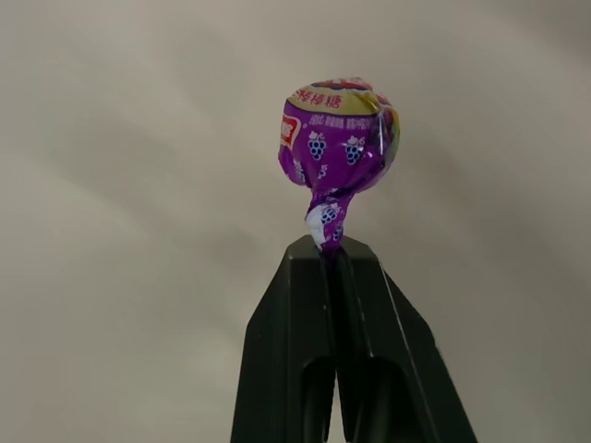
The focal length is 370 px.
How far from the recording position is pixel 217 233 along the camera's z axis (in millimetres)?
119

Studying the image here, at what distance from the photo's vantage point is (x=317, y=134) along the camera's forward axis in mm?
84

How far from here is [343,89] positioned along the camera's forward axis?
8.5 centimetres

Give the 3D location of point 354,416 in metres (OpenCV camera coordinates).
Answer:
(0.011, 0.035, 0.065)

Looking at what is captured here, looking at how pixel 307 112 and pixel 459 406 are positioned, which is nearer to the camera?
pixel 459 406

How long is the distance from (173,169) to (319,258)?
7.0 centimetres

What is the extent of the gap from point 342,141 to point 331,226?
0.019 metres

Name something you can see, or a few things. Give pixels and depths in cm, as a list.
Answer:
- purple lollipop [337,138]: 8.2 cm

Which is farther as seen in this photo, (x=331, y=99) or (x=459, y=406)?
(x=331, y=99)

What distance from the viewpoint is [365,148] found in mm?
81

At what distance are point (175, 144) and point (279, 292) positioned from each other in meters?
0.079

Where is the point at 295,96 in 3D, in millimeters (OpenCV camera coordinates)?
(0, -30, 88)

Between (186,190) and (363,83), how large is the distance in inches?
2.67

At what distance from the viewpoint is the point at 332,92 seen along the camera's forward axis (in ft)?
0.281

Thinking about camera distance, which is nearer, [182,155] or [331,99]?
[331,99]

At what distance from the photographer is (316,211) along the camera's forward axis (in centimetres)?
8.6

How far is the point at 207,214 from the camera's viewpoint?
0.396 ft

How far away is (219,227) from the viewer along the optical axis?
0.119 meters
